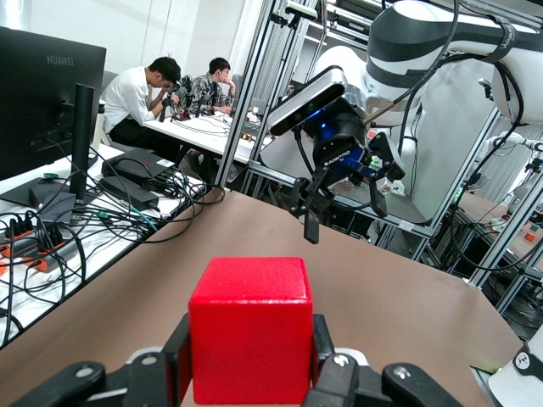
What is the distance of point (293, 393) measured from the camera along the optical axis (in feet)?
0.43

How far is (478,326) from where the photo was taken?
1.09 metres

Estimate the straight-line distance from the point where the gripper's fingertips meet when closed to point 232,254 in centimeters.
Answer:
84.3

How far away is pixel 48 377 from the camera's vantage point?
0.49 metres

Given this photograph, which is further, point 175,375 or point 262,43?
point 262,43

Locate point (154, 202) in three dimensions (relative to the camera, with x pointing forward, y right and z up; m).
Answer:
(1.121, -0.408, 0.017)

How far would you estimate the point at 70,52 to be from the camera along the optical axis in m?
0.86

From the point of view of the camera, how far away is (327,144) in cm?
44.1

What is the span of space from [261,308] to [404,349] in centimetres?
85.9

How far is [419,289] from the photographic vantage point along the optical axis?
119.9 centimetres

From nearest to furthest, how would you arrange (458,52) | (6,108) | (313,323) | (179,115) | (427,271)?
1. (313,323)
2. (458,52)
3. (6,108)
4. (427,271)
5. (179,115)

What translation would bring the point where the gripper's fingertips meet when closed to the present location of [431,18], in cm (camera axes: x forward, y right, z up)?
(28.4, 22.7, 32.2)

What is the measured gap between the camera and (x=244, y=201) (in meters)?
1.44

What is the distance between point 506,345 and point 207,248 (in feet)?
3.26

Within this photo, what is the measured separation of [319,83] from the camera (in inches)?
17.45

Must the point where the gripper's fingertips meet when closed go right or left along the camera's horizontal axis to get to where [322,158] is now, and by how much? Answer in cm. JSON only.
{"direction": "right", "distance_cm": 7.7}

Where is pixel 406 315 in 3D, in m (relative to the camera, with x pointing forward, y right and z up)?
(1.004, 0.407, -0.334)

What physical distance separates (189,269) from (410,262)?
3.236 ft

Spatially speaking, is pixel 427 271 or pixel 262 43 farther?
pixel 427 271

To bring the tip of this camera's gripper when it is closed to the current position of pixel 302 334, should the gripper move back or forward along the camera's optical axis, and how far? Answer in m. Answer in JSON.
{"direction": "back", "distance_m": 0.035}

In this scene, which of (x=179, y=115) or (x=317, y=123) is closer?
(x=317, y=123)

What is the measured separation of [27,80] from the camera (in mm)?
740

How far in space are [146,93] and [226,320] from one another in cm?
304.6

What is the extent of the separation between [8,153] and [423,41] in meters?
0.88

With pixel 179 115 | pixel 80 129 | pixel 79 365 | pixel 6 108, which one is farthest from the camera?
pixel 179 115

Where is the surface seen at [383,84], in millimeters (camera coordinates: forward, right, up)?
(508, 170, 191)

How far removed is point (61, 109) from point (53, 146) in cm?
10.4
